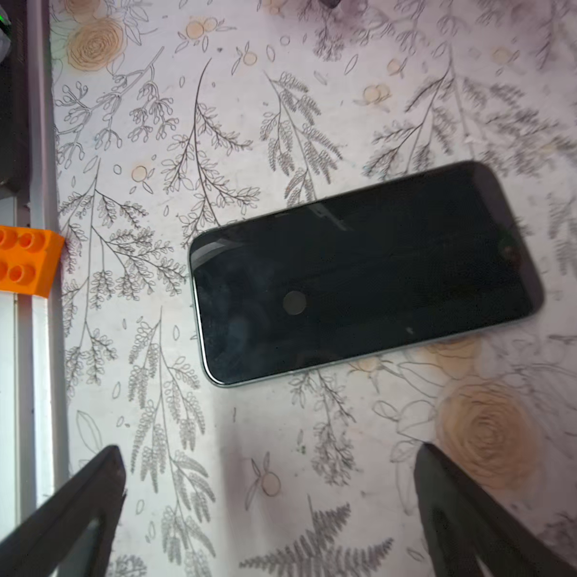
Before I do anything, I need to know how wide the phone at (391, 265) is. I need it in centimetres. Round it. Use a full sentence. Answer: The estimated width of the phone at (391, 265) is 7 cm.
Give an estimate of the distance between the phone at (391, 265) and the floral table cover at (233, 109). I need it in centimetres. Round it. Use a full sentence. Answer: Measured in 3D, the distance from the phone at (391, 265) to the floral table cover at (233, 109) is 12 cm.
From where this photo was taken, how far away is the floral table cover at (233, 109), in centimetres? Round it. Use a full sentence. Answer: Looking through the camera, the floral table cover at (233, 109) is about 18 cm away.
The phone at (391, 265): how long, in centimetres? Round it. Use a full sentence. Answer: The span of the phone at (391, 265) along its longest direction is 15 cm.
